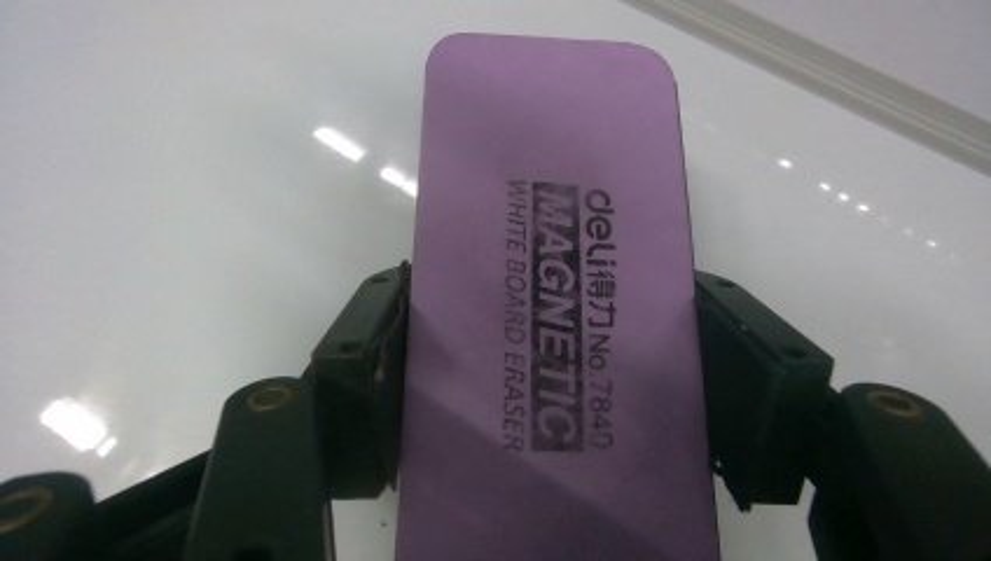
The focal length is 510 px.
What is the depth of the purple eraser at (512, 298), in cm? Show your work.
Physical span ≈ 4.4 cm
Edge pixels: (412, 298), (692, 298)
Span in the image = 692 − 412 = 280 px
Distance = focal length × physical span / span in the image = 510 × 4.4 / 280 = 8.0 cm
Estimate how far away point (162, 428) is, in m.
0.120
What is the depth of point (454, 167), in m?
0.082
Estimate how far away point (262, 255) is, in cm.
13.5
